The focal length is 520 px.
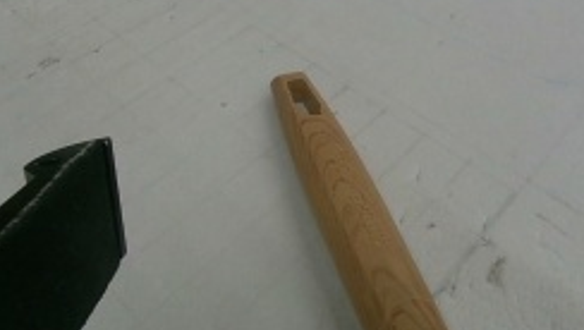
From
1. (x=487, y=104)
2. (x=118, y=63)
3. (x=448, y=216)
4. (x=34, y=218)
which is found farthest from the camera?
(x=118, y=63)

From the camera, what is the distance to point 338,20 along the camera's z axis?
232 mm

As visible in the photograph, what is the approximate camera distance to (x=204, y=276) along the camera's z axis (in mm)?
159

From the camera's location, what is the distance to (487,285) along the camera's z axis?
0.152 metres

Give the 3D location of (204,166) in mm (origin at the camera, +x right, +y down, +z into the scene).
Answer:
(-31, 0, 185)

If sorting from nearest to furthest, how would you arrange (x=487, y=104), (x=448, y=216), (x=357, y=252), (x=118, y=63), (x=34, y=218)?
(x=34, y=218) → (x=357, y=252) → (x=448, y=216) → (x=487, y=104) → (x=118, y=63)

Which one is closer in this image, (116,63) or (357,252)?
(357,252)

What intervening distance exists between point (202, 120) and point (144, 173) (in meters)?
0.030

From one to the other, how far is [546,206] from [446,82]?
0.207 ft

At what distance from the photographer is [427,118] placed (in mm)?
193

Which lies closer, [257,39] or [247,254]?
[247,254]

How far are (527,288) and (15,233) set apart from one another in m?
0.138

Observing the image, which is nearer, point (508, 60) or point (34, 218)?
point (34, 218)

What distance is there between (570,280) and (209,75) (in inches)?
5.88

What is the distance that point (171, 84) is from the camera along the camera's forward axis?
21.1 centimetres

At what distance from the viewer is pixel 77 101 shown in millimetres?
207

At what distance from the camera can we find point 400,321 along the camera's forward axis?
13.1 centimetres

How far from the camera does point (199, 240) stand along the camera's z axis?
0.166 meters

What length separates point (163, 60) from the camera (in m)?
0.221

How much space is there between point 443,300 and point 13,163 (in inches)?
6.09

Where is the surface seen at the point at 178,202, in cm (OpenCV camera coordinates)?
(-3.8, 1.2, 17.6)

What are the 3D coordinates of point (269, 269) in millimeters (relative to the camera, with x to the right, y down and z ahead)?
(-7, 31, 159)

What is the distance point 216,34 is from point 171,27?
2.2 cm
